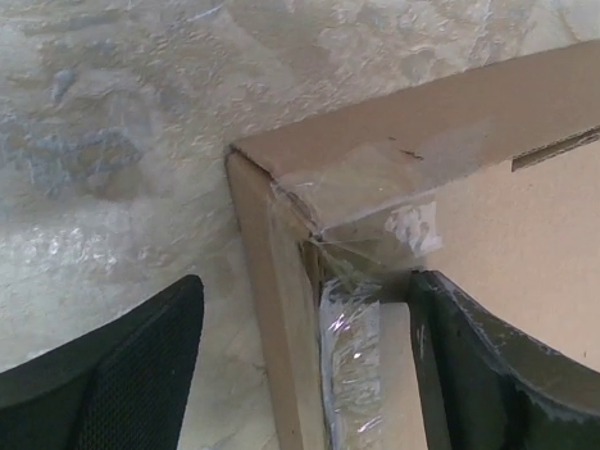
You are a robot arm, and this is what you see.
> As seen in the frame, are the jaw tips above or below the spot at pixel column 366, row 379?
above
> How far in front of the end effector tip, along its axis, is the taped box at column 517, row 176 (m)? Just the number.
0.025
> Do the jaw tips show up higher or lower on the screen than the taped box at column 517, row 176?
lower
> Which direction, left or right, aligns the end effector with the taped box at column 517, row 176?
right
